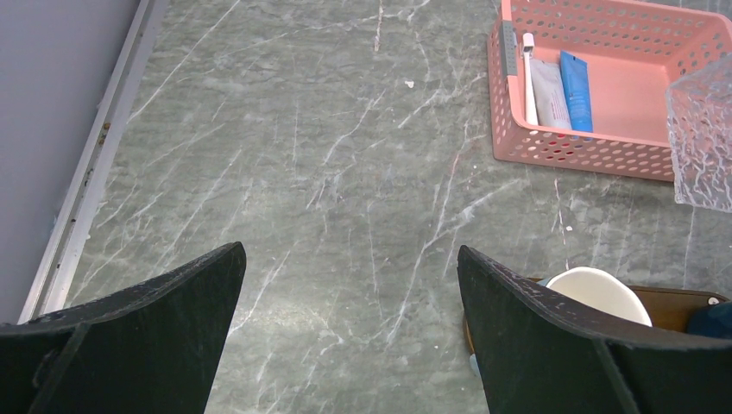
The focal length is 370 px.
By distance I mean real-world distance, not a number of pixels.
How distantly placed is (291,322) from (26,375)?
31.6 cm

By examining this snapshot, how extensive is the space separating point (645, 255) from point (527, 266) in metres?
0.147

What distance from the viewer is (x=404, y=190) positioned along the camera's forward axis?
16.62 inches

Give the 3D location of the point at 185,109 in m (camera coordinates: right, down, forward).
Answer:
(-0.209, -0.115, 0.430)

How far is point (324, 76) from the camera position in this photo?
1.533 ft

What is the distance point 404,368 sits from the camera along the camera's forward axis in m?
0.355

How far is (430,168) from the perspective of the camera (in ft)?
1.429

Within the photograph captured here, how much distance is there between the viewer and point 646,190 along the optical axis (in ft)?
1.498

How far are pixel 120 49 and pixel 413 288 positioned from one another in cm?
48.0

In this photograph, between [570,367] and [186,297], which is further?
[186,297]

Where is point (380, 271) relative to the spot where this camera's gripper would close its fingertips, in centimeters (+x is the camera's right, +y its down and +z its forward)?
(2.2, 4.7, 23.7)

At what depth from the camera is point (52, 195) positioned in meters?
0.391

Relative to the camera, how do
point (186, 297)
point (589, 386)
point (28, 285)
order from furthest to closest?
point (28, 285)
point (186, 297)
point (589, 386)

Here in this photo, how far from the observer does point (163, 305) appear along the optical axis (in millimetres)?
91

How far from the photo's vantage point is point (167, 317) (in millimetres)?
92

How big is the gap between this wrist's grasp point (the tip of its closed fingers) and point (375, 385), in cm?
24.7

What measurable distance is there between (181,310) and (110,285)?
32.3 cm

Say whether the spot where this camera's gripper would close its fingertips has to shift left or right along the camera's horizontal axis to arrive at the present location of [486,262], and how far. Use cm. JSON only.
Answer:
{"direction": "right", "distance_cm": 4.5}

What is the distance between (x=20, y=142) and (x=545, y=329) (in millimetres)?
469

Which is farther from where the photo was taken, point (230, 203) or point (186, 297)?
point (230, 203)

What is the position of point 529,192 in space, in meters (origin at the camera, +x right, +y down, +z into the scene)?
(0.194, -0.020, 0.438)

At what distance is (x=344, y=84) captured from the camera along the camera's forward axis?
0.466 m

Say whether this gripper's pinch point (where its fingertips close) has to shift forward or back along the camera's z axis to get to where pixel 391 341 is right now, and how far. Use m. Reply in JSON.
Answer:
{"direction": "forward", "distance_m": 0.213}

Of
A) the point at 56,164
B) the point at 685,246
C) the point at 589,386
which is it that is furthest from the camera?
the point at 685,246

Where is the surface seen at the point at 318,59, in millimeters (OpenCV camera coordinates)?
(-59, -193, 476)

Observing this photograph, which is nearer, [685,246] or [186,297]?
[186,297]

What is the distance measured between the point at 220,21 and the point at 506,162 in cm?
40.6
